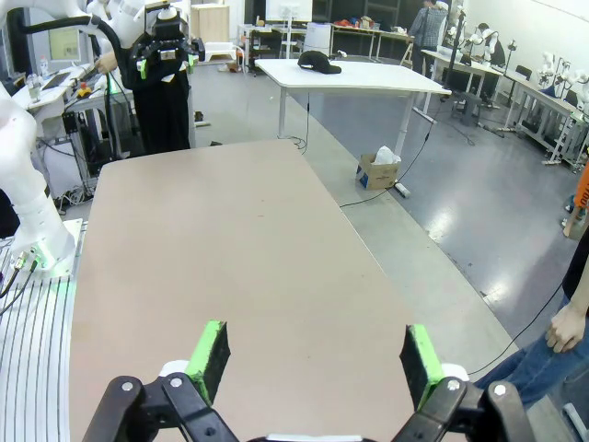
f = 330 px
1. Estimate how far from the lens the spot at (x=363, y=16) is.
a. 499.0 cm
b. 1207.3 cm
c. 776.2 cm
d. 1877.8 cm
a
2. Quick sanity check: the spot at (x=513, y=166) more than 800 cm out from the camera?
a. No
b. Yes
a
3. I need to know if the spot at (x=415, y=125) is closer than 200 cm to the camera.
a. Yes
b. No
b
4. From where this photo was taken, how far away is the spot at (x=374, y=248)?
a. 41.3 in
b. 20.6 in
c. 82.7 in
c
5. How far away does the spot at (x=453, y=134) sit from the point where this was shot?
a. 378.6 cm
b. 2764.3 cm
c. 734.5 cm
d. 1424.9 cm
a
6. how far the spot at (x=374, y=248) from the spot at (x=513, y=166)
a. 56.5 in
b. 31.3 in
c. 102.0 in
c
